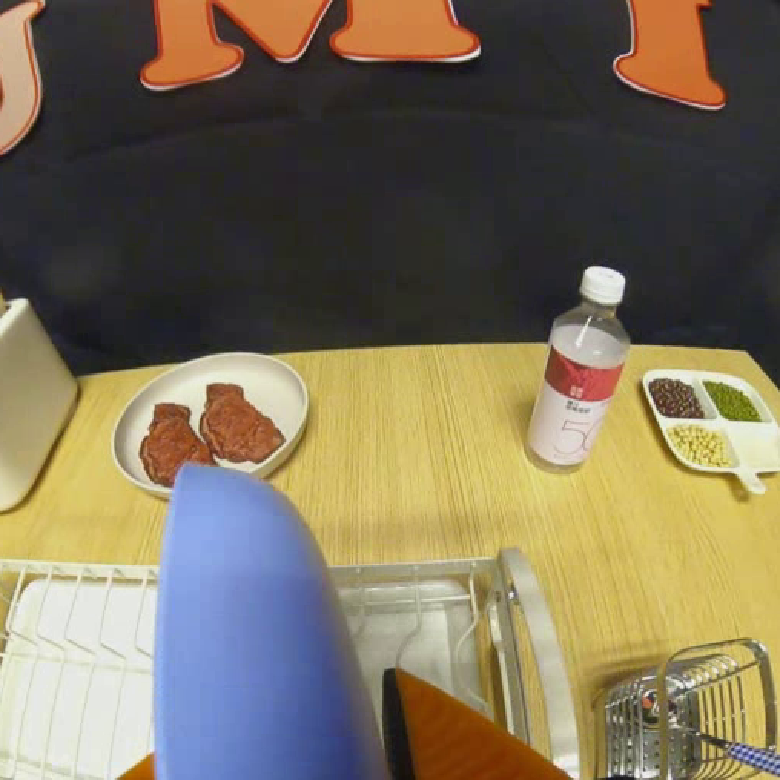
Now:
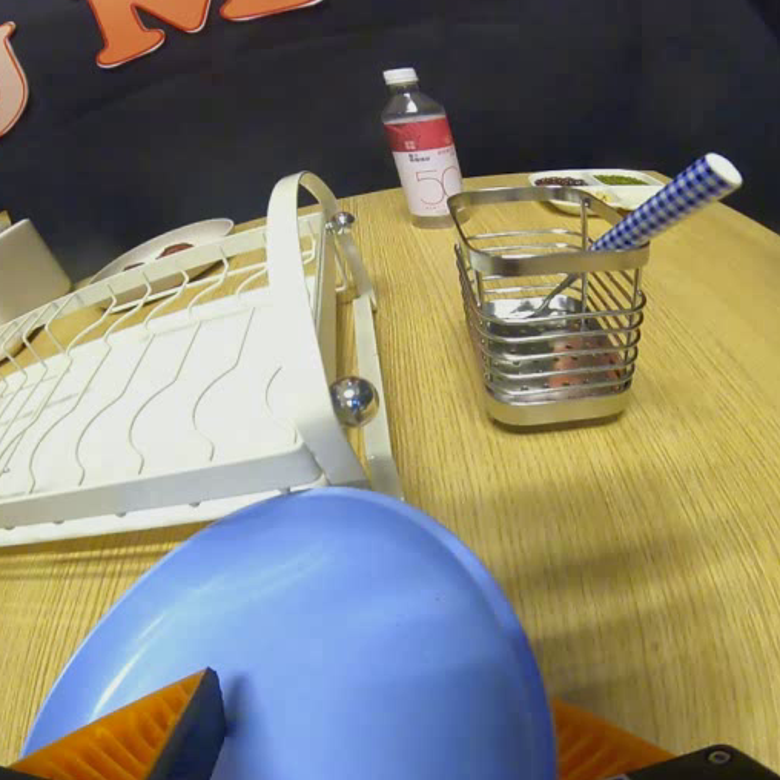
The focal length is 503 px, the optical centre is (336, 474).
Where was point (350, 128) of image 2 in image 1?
[451, 243]
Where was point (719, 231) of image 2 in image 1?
out of view
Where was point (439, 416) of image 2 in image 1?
out of view
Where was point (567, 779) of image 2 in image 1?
on the gripper
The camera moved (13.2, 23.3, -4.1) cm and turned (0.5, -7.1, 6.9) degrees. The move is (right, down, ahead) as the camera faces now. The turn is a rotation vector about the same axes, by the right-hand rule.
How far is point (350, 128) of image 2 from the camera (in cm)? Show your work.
Match in image 1: (451, 243)
Lens distortion: too large to triangulate
Depth ≈ 51.3 cm
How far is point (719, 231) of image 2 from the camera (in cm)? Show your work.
Match in image 1: out of view, so can't triangulate
Depth ≈ 30.7 cm
